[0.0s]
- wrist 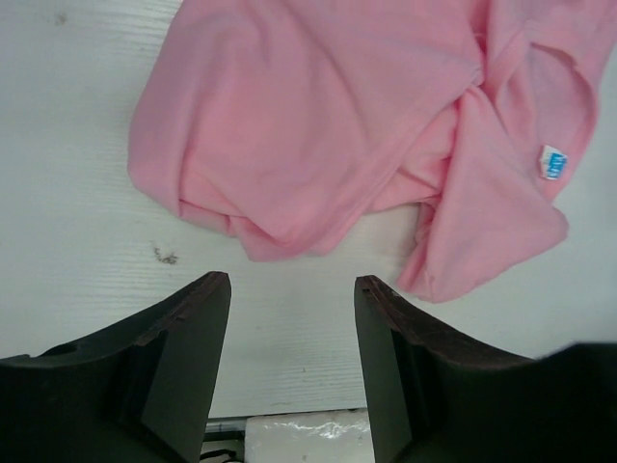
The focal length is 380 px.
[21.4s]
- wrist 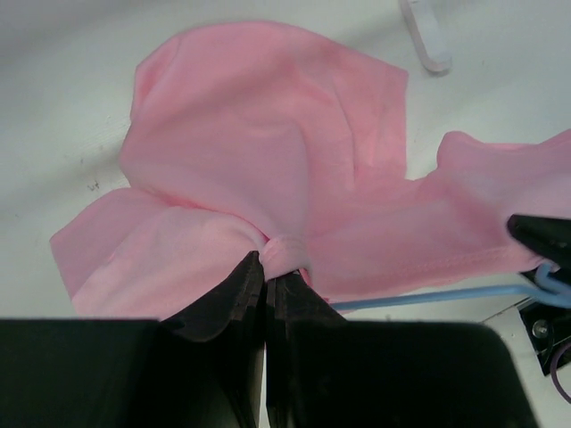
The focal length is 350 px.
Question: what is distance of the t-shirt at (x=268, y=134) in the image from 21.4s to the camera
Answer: 46.1cm from the camera.

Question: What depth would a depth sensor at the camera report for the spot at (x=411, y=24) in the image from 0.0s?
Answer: Around 25.3cm.

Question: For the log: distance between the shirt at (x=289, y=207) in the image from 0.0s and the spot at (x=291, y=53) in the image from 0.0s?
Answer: approx 9.4cm

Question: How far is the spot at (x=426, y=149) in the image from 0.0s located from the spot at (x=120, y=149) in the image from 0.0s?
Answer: About 20.1cm, straight-line.

